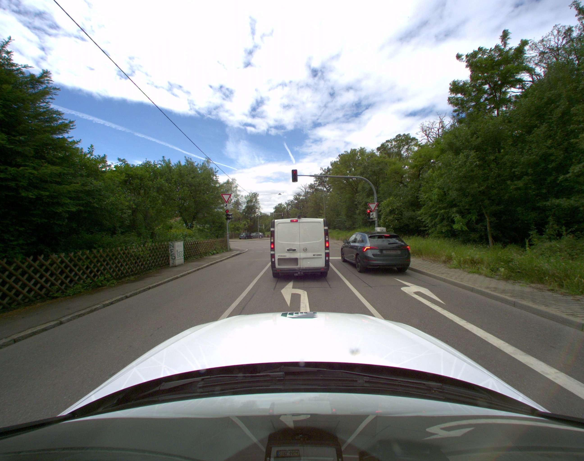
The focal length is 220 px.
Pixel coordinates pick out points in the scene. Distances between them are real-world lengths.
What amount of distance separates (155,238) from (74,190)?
573cm

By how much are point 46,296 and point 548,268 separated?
11.8m

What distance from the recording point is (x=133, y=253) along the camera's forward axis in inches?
300

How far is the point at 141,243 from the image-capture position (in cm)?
855

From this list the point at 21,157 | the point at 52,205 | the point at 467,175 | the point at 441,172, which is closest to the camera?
the point at 21,157

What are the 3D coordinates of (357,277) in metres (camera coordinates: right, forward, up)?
(1.98, 7.10, -1.55)

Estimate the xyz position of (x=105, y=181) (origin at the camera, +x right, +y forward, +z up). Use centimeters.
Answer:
(-627, 721, 157)

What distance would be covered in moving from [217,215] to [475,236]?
58.1ft

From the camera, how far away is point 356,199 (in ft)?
108

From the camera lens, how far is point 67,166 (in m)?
5.27

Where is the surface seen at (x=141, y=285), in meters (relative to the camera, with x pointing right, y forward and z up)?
(-4.63, 6.55, -1.66)

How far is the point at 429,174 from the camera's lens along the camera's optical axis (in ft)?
55.2

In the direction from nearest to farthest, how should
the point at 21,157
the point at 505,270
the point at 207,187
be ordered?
1. the point at 21,157
2. the point at 505,270
3. the point at 207,187

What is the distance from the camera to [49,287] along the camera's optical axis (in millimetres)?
5106

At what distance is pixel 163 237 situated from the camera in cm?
1149

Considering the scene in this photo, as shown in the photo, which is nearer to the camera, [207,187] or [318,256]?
[318,256]

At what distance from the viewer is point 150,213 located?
35.7 ft

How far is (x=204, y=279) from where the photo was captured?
750cm

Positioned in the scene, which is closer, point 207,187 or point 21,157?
point 21,157

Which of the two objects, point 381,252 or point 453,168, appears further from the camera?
point 453,168

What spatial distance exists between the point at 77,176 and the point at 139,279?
3.59m

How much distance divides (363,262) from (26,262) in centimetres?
911

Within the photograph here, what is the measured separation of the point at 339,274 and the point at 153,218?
9.04m
